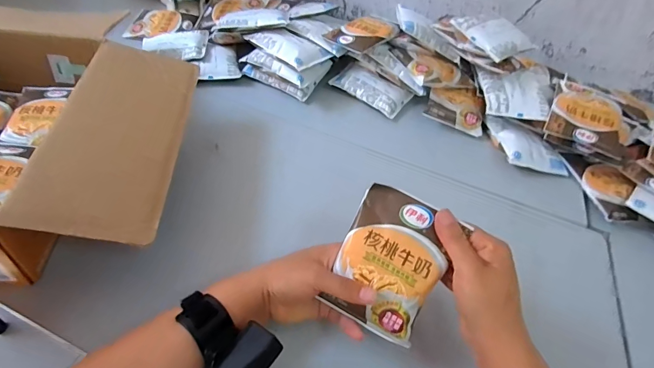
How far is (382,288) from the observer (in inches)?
14.63

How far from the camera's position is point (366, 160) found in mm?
599

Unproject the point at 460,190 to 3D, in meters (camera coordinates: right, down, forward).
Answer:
(0.190, 0.008, 0.584)

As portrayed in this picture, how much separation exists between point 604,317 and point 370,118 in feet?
1.27

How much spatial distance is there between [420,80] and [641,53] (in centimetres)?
47.0

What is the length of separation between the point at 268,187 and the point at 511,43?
434 mm

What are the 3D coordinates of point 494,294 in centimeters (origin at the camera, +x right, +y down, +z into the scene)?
(13.6, 9.0, 34.2)

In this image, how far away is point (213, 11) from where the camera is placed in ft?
2.37

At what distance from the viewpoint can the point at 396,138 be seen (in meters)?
0.63

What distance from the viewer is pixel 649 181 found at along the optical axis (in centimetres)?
58.9

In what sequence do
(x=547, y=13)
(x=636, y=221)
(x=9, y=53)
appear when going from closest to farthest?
(x=9, y=53)
(x=636, y=221)
(x=547, y=13)

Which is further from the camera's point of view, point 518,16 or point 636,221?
point 518,16

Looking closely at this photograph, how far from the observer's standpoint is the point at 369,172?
0.59m

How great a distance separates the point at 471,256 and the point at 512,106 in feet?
1.19

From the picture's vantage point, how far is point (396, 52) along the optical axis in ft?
2.13

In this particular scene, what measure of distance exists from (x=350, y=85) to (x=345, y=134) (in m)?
0.10

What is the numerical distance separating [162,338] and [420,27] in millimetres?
580

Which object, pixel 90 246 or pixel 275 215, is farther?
pixel 275 215

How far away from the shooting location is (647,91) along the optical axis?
815mm

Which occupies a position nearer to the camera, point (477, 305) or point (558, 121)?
point (477, 305)

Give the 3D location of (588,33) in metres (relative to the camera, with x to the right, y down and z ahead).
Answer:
(0.490, -0.287, 0.775)

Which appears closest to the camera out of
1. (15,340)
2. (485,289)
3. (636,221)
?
(485,289)

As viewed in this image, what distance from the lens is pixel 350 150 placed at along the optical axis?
1.981ft
